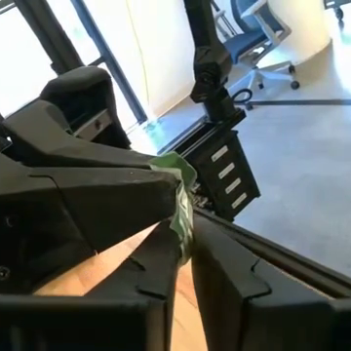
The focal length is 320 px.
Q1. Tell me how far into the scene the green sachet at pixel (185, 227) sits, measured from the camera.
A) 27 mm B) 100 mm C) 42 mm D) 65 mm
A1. B

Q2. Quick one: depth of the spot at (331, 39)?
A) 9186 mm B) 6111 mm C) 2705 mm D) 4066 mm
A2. C

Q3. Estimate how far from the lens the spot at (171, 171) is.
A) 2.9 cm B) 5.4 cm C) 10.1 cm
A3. C

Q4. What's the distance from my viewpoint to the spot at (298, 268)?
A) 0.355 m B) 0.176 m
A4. A

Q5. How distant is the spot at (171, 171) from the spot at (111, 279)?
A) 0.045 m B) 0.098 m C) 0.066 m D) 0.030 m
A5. A

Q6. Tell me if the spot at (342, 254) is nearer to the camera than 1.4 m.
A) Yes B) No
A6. A

